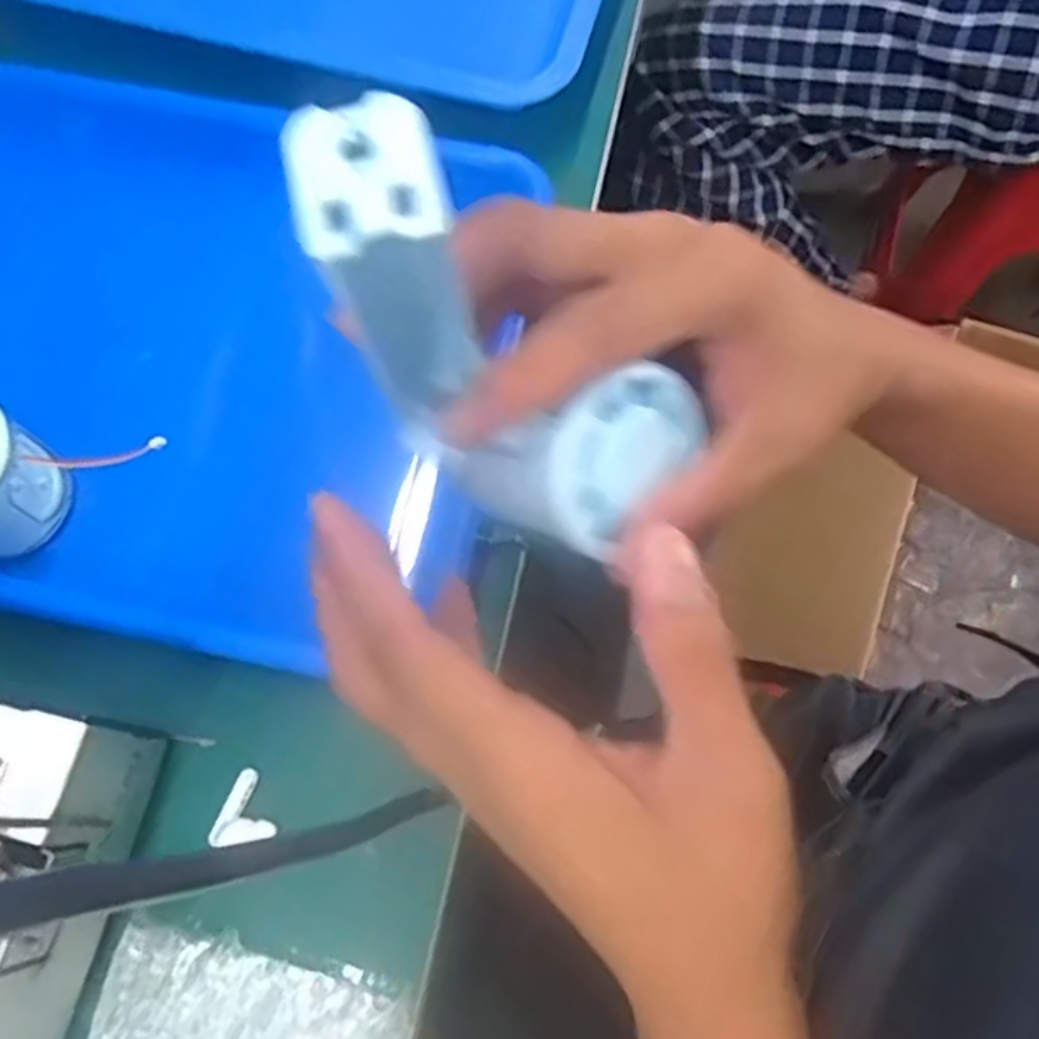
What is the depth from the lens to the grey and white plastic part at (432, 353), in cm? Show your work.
Opposite edges: (282, 129), (645, 501)
Real span across the line of sight: about 12.4 cm
Span in the image = sqrt((645 - 282)^2 + (501 - 129)^2) = 520 px
Focal length: about 900 px
Depth = focal length * real span / span in the image = 900 * 12.4 / 520 = 21.5 cm
